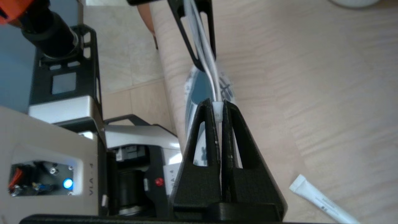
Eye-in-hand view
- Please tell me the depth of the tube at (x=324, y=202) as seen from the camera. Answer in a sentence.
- Measured from the camera, the tube at (x=324, y=202) is 19.2cm away.
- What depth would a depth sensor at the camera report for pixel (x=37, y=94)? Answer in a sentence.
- The depth of pixel (x=37, y=94) is 47.3cm.
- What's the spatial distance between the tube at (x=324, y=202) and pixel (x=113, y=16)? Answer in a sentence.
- The real-world distance between the tube at (x=324, y=202) and pixel (x=113, y=16) is approximately 183.0cm.
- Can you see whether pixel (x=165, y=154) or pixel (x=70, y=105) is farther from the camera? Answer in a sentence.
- Between pixel (x=165, y=154) and pixel (x=70, y=105), the object deeper in the scene is pixel (x=165, y=154).
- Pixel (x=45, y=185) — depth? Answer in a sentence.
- From the lens, pixel (x=45, y=185) is about 40.1cm away.
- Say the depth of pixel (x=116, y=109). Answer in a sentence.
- Looking through the camera, pixel (x=116, y=109) is about 122.7cm away.
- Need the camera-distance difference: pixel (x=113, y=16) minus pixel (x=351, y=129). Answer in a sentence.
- Behind pixel (x=351, y=129), at a greater camera distance, sits pixel (x=113, y=16), by 136.8cm.
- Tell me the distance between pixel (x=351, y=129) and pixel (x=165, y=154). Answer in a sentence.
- The distance of pixel (x=351, y=129) from pixel (x=165, y=154) is about 66.8cm.
